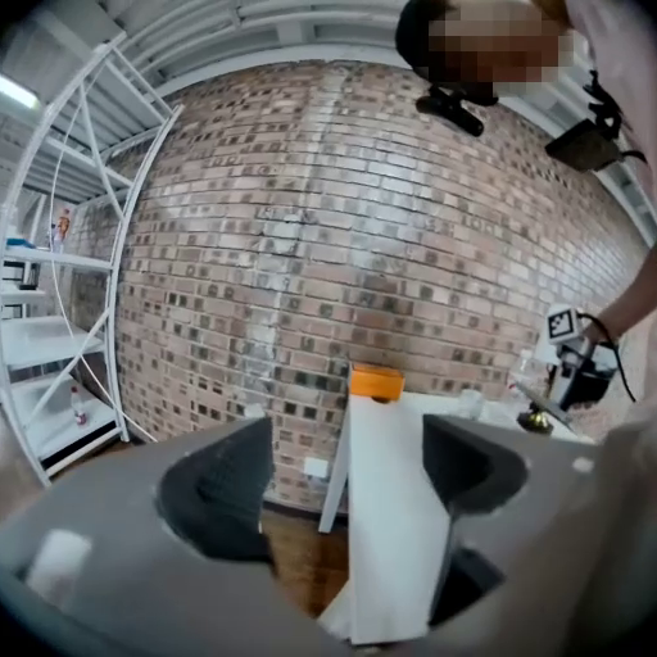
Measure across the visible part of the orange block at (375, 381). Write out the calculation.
Physical size ≈ 16.4 cm
Opposite edges: (349, 377), (404, 387)
Size in pixels = √((404 - 349)² + (387 - 377)²) = 56 px
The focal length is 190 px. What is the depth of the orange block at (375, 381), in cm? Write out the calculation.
Depth = focal length · physical size / size in pixels = 190 · 16.4 / 56 = 55.6 cm
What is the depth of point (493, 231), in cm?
57.5
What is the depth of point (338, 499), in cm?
61.9
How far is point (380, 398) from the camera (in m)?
0.542
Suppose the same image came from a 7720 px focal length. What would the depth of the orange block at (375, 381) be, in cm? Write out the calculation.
Depth = focal length · physical size / size in pixels = 7720 · 16.4 / 56 = 2260.9 cm
